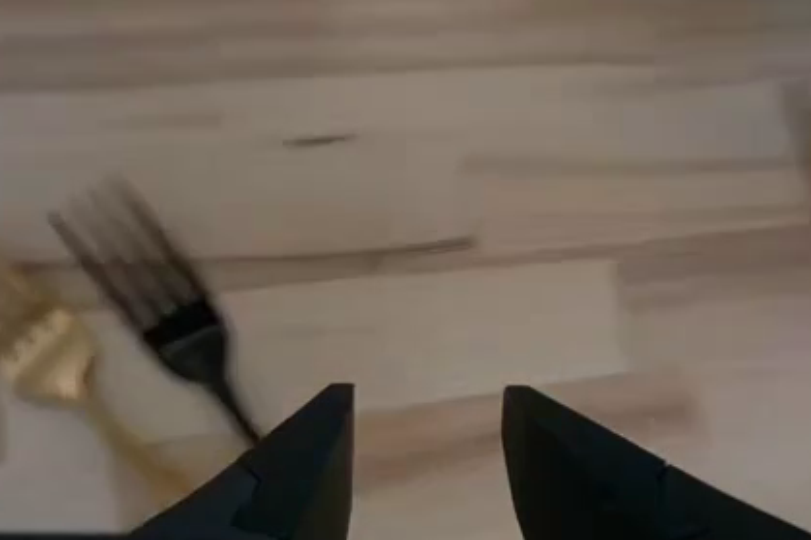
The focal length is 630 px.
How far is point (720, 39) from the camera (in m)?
0.239
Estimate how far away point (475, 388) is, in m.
0.215
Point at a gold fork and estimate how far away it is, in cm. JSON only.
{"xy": [12, 320], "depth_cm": 18.8}
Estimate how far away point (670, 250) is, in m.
0.231
